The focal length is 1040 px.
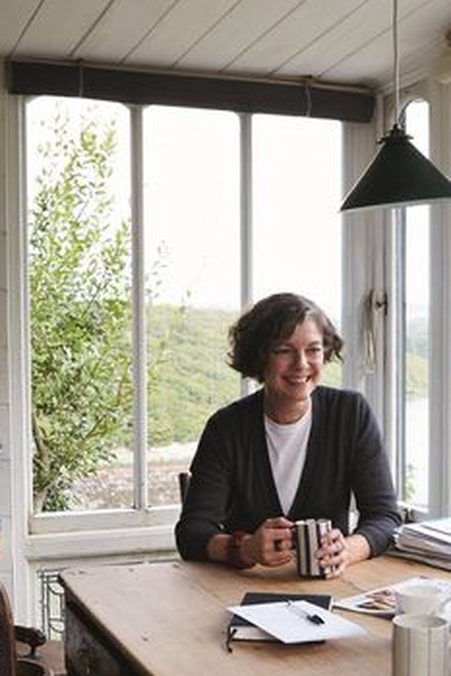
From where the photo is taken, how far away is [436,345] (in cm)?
366

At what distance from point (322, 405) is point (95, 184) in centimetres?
154

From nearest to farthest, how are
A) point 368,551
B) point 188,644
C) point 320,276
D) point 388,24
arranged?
point 188,644 < point 368,551 < point 388,24 < point 320,276

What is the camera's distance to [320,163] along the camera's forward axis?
421 centimetres

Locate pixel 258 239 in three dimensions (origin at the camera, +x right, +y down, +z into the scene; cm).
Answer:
(13, -39, 409)

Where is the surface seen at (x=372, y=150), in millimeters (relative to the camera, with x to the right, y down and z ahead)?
(592, -754, 4210)

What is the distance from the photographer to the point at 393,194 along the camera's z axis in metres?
2.37

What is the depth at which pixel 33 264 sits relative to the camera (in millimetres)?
3786

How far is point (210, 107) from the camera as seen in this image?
392cm

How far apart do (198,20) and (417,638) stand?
2405 mm

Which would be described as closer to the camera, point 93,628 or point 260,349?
point 93,628

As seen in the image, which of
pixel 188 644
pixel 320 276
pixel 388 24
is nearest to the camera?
pixel 188 644

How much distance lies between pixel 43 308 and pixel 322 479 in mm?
1544

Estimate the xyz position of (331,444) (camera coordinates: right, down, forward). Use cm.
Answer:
(28, 28, 267)

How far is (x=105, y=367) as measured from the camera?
3.88 meters

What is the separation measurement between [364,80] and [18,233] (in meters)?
1.49

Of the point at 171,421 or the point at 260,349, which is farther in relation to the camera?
the point at 171,421

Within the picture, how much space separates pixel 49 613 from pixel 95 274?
1.26 m

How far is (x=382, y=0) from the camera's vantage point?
10.7 ft

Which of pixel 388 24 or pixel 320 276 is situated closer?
pixel 388 24

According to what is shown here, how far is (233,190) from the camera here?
4.07 m

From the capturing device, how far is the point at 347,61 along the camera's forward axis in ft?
12.6

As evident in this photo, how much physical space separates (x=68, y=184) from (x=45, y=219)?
6.1 inches
